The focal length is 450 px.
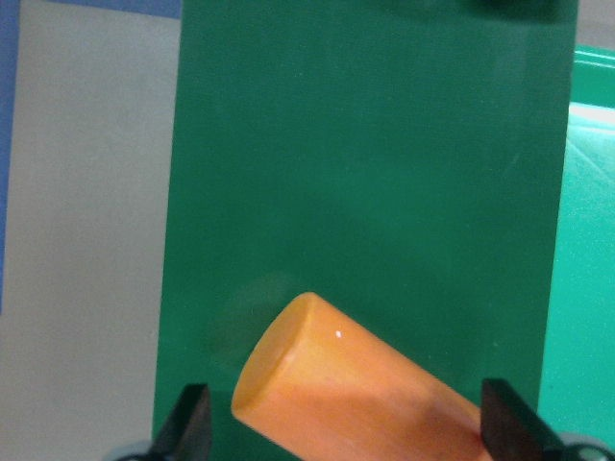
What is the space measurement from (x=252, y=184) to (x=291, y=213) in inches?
0.69

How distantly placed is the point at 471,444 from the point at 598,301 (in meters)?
0.163

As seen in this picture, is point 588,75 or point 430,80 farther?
point 588,75

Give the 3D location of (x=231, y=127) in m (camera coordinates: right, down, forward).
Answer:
(-0.028, -0.037, 0.158)

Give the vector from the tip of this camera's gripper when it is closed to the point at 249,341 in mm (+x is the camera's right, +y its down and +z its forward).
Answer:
(-34, -17, 3)

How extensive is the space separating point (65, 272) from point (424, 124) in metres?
0.181

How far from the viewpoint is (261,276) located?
16.3 cm

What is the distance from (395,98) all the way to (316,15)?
4.1 cm

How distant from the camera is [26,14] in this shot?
0.689 feet

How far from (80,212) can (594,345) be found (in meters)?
0.287

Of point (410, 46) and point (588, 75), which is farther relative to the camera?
point (588, 75)

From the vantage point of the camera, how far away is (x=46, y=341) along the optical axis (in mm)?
220

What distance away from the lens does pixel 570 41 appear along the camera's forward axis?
173 mm

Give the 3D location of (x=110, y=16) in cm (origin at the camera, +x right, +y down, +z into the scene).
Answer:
(-9.6, -10.3, 21.5)

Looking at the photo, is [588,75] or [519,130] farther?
[588,75]

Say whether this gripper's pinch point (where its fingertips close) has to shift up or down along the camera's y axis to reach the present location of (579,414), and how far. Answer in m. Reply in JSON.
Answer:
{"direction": "down", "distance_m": 0.048}

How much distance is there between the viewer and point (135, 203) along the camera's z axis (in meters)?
0.221

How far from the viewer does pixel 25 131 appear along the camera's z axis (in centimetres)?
21.3

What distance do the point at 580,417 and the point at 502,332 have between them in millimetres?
130

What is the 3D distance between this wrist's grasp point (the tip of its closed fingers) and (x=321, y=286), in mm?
38

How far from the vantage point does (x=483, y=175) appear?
0.563ft

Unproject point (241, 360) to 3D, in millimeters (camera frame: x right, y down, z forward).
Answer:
(-25, 47, 163)

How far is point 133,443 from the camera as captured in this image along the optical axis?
0.751 ft

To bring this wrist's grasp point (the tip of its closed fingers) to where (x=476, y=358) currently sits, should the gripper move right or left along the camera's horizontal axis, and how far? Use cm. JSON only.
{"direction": "right", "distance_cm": 5.4}

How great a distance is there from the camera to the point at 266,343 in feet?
0.506
